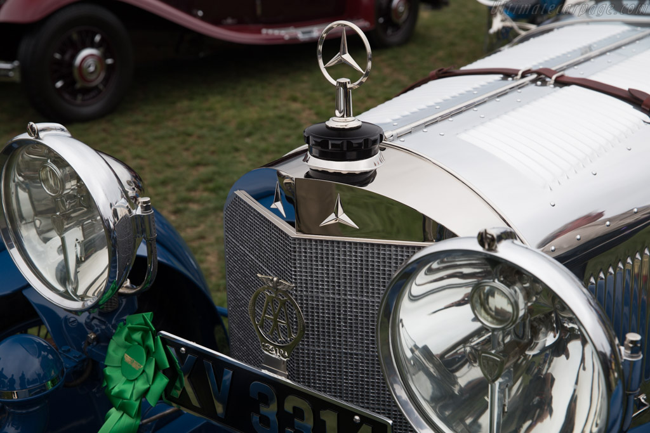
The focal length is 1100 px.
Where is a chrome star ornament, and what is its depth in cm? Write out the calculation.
Pixel: (343, 83)
Endpoints: (343, 21), (344, 129)
Span in pixels = √((344 - 343)² + (129 - 21)²) = 108 px
Real span ≈ 13.6 cm
Depth = focal length × real span / span in pixels = 1100 × 13.6 / 108 = 138.5 cm
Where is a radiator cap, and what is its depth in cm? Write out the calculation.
Pixel: (343, 127)
Endpoints: (343, 21), (344, 172)
Span in pixels = √((344 - 343)² + (172 - 21)²) = 151 px
Real span ≈ 19.1 cm
Depth = focal length × real span / span in pixels = 1100 × 19.1 / 151 = 139.1 cm
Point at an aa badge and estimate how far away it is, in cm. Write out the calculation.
Pixel: (276, 317)
Endpoints: (268, 276), (285, 360)
Span in pixels = √((285 - 268)² + (360 - 276)²) = 86 px
Real span ≈ 11.6 cm
Depth = focal length × real span / span in pixels = 1100 × 11.6 / 86 = 148.4 cm
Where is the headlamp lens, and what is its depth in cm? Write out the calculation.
Pixel: (55, 222)
Endpoints: (20, 147), (90, 299)
Span in pixels = √((90 - 20)² + (299 - 147)²) = 167 px
Real span ≈ 23.5 cm
Depth = focal length × real span / span in pixels = 1100 × 23.5 / 167 = 154.8 cm
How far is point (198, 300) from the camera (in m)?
1.745
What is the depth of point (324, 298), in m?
1.417
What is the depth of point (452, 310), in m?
1.284
